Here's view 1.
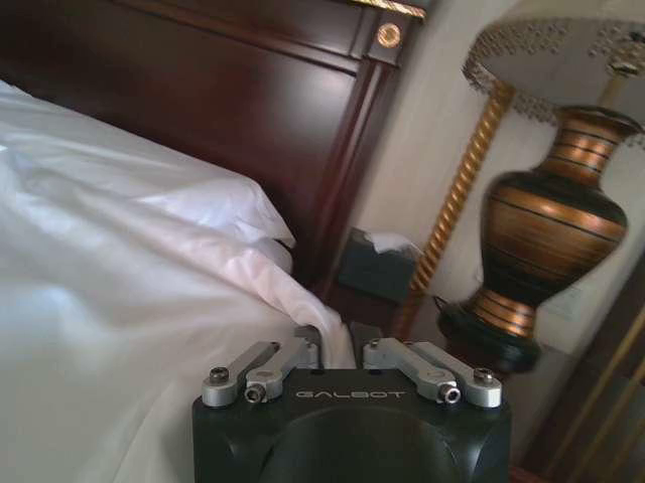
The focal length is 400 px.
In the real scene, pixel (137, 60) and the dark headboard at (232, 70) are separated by 28.0 centimeters, point to point.
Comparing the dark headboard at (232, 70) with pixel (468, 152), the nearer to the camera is pixel (468, 152).
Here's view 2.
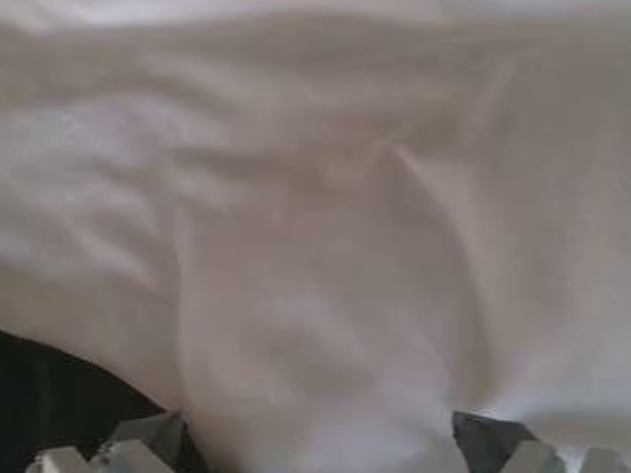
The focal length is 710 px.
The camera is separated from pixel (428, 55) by 33.7 centimeters.
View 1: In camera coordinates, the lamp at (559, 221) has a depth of 54.7 centimeters.
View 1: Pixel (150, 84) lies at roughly 102.4 centimeters from the camera.
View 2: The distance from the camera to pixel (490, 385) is 22.3 centimeters.
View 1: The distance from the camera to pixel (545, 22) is 46.6 centimeters.
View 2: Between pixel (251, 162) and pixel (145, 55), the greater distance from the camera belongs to pixel (145, 55).
